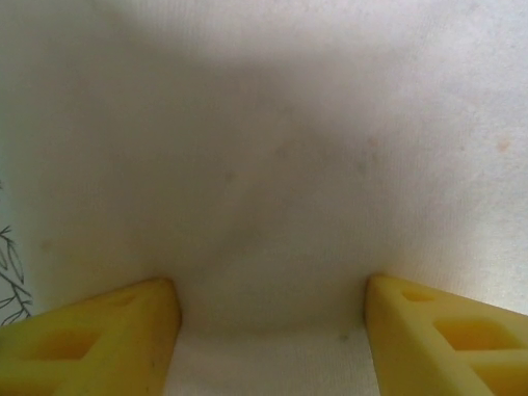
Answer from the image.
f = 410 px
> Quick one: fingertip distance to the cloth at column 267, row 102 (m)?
0.044 m
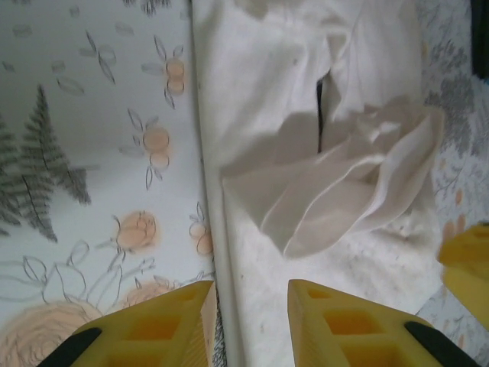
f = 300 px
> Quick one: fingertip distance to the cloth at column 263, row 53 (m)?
0.137 m
